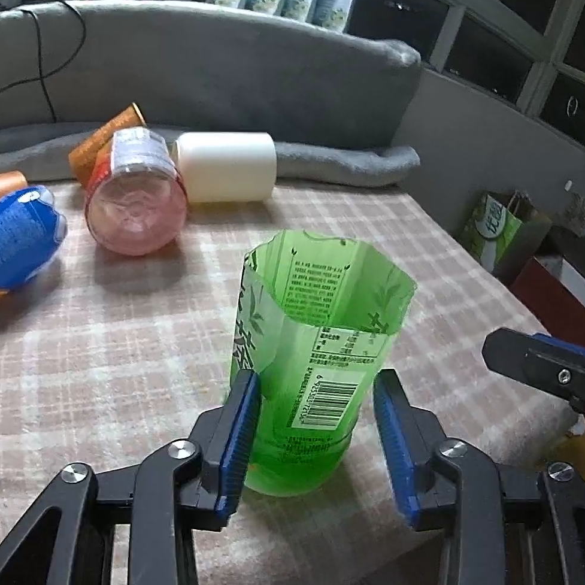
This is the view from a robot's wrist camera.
Suppose the grey headboard at x=199, y=66 gets nudged to the left in the picture; would it end up more centred? no
If this photo were rotated 360 degrees, which side would the grey headboard at x=199, y=66 be on, left or right? left
